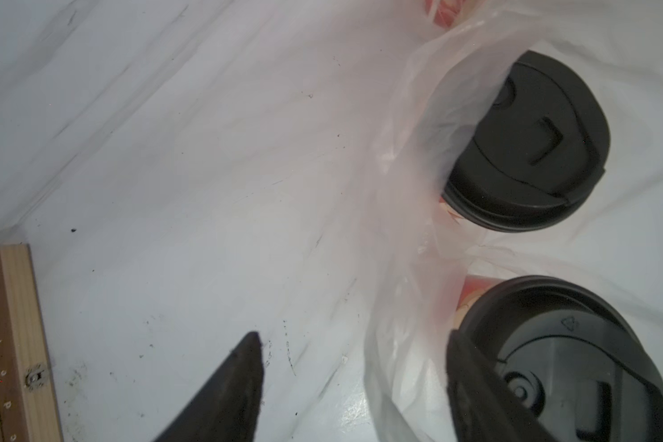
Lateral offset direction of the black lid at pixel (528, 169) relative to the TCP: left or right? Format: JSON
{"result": "right"}

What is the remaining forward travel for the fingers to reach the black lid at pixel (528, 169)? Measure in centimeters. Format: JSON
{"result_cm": 6.0}

